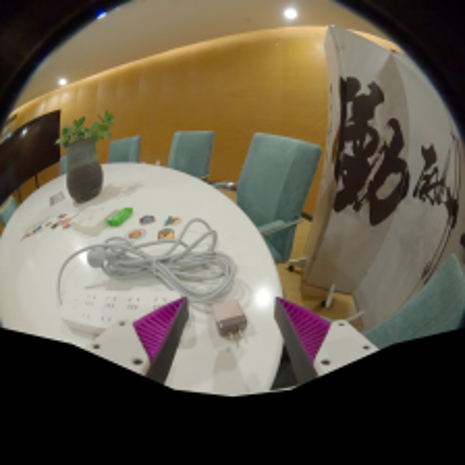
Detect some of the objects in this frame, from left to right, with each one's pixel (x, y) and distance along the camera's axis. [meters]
white power strip: [88, 310], 0.185 m
gray coiled cable: [119, 258], 0.272 m
teal office chair: [123, 150], 1.569 m
colorful sticker: [140, 233], 0.421 m
colorful sticker: [167, 233], 0.427 m
colorful sticker: [171, 221], 0.480 m
teal office chair: [189, 150], 1.356 m
beige power adapter: [229, 318], 0.217 m
teal office chair: [277, 173], 0.852 m

